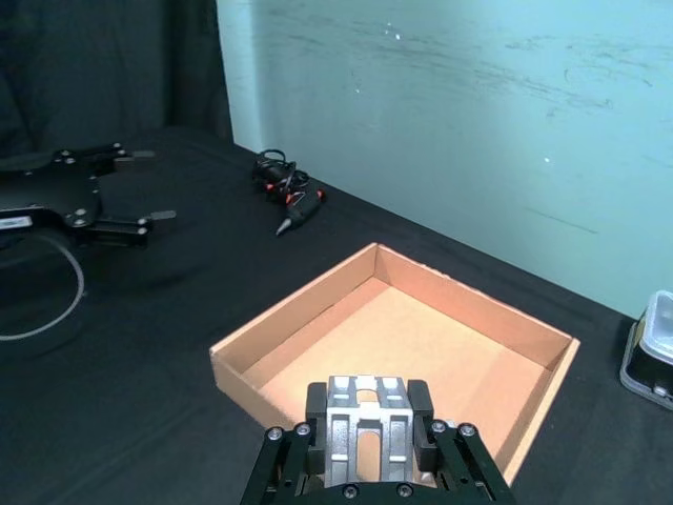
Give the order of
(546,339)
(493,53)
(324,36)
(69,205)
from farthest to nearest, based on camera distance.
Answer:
(324,36) → (493,53) → (546,339) → (69,205)

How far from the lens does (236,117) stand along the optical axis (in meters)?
1.076

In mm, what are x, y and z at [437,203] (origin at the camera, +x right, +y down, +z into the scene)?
(207, -101, 838)

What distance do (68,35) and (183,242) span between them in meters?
0.507

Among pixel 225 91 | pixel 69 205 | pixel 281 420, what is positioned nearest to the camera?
pixel 281 420

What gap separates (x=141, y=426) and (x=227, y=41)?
0.937 metres

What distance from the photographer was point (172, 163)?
0.655 meters

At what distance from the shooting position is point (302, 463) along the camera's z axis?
12.0 centimetres

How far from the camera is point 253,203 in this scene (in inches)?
22.01

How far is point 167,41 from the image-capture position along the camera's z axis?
80.6 cm

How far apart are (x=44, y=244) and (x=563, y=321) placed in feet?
1.792

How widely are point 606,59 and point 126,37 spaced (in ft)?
2.569

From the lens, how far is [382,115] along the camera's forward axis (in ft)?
2.773

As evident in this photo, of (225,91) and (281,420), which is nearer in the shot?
(281,420)

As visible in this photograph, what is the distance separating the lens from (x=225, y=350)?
0.299 m

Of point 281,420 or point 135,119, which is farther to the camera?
point 135,119

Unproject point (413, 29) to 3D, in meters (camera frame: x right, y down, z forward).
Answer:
(0.139, -0.397, 0.730)

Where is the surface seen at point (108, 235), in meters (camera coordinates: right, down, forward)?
(-0.173, -0.014, 0.315)

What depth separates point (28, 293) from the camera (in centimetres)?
38.5

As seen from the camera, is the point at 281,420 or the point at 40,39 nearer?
the point at 281,420

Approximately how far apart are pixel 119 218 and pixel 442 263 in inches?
12.87

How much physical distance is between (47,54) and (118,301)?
0.563 m

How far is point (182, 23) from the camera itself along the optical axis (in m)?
0.833
